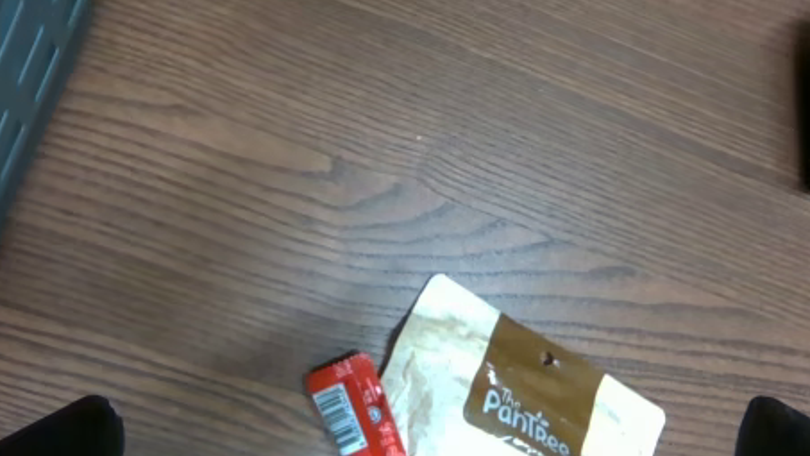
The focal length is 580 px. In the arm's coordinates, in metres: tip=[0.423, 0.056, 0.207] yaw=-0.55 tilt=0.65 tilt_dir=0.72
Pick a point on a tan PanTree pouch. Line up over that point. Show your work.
Tan PanTree pouch: at (530, 435)
Going straight down, the gripper lands at: (327, 352)
Gap right in the image ≈ 0.099 m
Gap up in the image ≈ -0.039 m
Image right, in the arm's axes = (cos(yaw), sin(yaw)) = (cos(-0.55), sin(-0.55)) = (0.853, -0.523)
Image up, in the arm's axes = (-sin(yaw), cos(yaw)) = (0.523, 0.853)
Move = gap right × image right + gap up × image up = 0.099 × (0.853, -0.523) + (-0.039) × (0.523, 0.853) = (0.064, -0.085) m
Target = tip + move = (0.423, 0.056) + (0.064, -0.085) = (0.487, -0.029) m
Length of the move = √(0.064² + (-0.085)²) = 0.106 m
Lined up already (within 0.02 m)? 0.106 ≥ 0.02, so no
